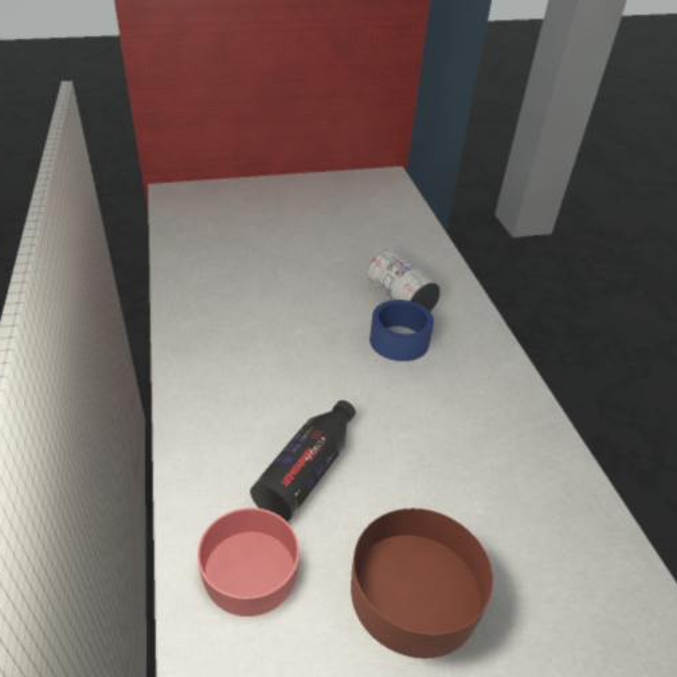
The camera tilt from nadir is 50 deg.
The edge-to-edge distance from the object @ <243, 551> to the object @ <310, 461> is 1.7 cm.
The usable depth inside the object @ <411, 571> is 5.2 cm.
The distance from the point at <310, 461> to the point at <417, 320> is 36.3 cm.
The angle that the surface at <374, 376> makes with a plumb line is 90 deg.
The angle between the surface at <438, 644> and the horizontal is 89 deg.
